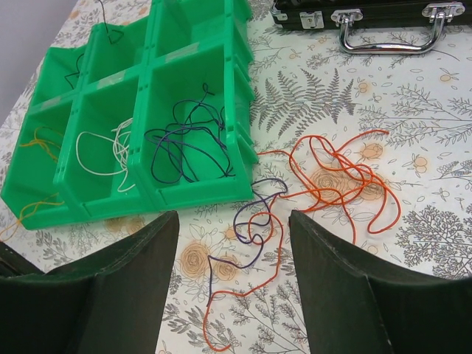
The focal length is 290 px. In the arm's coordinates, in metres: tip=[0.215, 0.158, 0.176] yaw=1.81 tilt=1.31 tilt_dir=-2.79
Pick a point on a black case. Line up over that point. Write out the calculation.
Black case: at (310, 15)
Where the gripper would land: (302, 260)
Gap right in the image ≈ 0.046 m
Gap up in the image ≈ 0.287 m
Image right, in the arm's axes = (cos(yaw), sin(yaw)) = (cos(1.81), sin(1.81)) = (-0.237, 0.972)
Image up, in the arm's axes = (-sin(yaw), cos(yaw)) = (-0.972, -0.237)
Move = gap right × image right + gap up × image up = 0.046 × (-0.237, 0.972) + 0.287 × (-0.972, -0.237) = (-0.290, -0.023) m
New position = tip + move = (0.215, 0.158) + (-0.290, -0.023) = (-0.075, 0.135) m
Length of the move = √((-0.290)² + (-0.023)²) = 0.291 m
Already lined up (within 0.02 m)? 0.291 ≥ 0.02, so no
